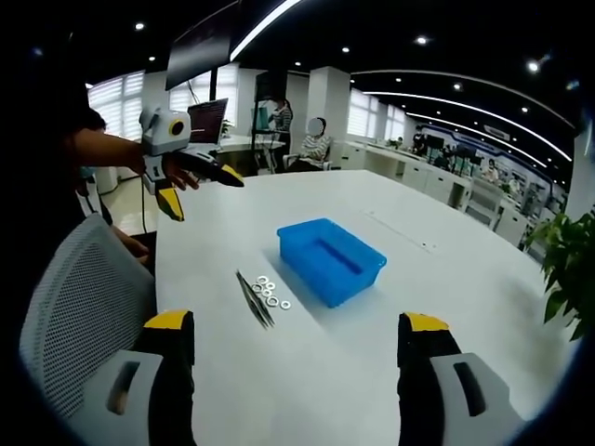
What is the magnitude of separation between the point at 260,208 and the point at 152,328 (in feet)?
1.616

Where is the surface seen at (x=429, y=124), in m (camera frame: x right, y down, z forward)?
(4.106, -3.235, 4.566)

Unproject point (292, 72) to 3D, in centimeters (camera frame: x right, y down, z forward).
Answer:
(-15.3, -372.6, 362.5)

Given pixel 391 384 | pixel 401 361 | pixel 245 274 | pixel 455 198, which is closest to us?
pixel 401 361

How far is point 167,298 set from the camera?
0.241 m

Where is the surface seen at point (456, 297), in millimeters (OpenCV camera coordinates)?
(317, 142, 283)

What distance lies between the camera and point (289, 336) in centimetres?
22.5

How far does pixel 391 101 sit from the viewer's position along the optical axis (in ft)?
15.512

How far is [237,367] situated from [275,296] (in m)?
0.125

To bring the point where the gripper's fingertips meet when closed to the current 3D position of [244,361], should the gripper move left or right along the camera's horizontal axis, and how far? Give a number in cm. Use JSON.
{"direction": "left", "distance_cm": 6.7}

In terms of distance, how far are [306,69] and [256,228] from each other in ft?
15.842

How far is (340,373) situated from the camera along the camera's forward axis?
18.1cm

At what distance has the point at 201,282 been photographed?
0.287 metres

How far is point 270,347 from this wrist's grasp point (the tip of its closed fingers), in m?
0.125

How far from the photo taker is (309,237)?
406mm

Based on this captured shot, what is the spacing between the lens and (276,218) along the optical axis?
1.662ft

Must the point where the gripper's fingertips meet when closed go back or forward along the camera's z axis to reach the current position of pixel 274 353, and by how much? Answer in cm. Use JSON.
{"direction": "forward", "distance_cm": 7.6}

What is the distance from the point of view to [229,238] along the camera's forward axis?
40.7cm

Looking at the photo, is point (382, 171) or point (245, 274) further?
point (382, 171)

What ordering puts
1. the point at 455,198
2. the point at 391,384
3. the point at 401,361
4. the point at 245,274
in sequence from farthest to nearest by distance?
the point at 455,198 → the point at 245,274 → the point at 391,384 → the point at 401,361

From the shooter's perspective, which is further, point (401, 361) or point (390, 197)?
point (390, 197)

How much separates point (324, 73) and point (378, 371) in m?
4.685

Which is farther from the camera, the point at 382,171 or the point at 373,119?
the point at 373,119

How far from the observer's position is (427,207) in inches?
29.04

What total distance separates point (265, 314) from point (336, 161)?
14.043 feet

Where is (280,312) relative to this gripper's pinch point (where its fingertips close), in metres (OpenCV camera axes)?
(-0.030, 0.059, 0.133)

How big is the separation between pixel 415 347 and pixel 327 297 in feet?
0.674
